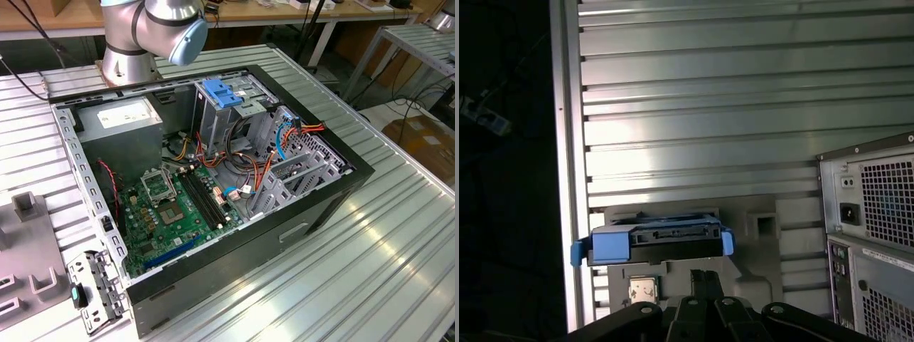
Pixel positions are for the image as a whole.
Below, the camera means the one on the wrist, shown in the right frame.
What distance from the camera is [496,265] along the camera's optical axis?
1148mm

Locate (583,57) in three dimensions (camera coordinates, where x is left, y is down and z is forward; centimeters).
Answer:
(13.7, -15.5, 36.9)

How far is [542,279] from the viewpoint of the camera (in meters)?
1.155

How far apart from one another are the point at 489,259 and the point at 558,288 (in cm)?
30.6

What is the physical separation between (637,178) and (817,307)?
0.287m

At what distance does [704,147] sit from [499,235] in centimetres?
115.6

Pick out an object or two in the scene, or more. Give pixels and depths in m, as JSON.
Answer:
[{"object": "disk", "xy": [664, 234], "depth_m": 0.208}]

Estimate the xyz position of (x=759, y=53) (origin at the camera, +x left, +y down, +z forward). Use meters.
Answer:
(-0.098, -0.162, 0.372)

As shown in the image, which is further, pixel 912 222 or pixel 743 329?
pixel 912 222

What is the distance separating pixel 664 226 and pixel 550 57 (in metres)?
1.248

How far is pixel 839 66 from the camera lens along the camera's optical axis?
374 mm

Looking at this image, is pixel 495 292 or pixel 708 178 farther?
pixel 495 292

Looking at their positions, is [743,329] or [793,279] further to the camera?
[793,279]

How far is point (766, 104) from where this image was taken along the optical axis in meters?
0.370

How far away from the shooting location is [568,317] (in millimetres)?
352

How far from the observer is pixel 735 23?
373 millimetres

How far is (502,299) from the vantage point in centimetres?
114.9

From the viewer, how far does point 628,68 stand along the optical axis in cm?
36.8
